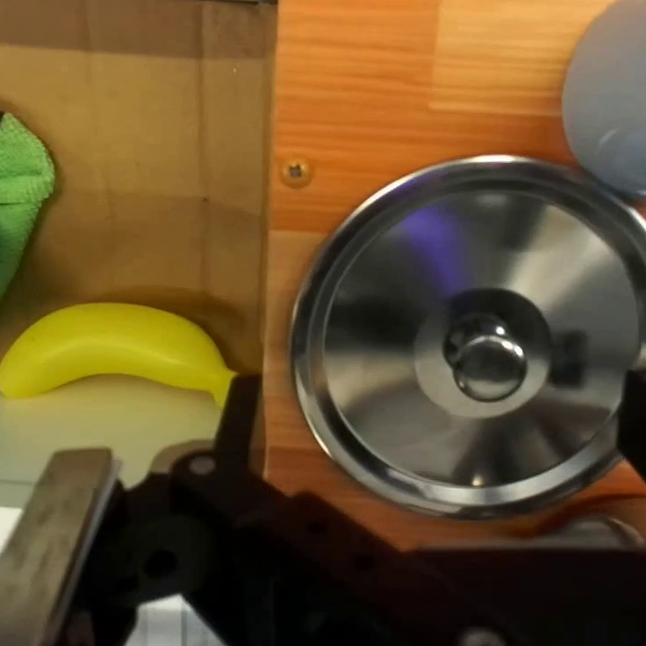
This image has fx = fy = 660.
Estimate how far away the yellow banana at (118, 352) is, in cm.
25.7
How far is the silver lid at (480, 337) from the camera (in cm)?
17.1
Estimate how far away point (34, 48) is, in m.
0.24
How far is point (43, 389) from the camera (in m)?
0.27
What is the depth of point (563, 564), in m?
0.09
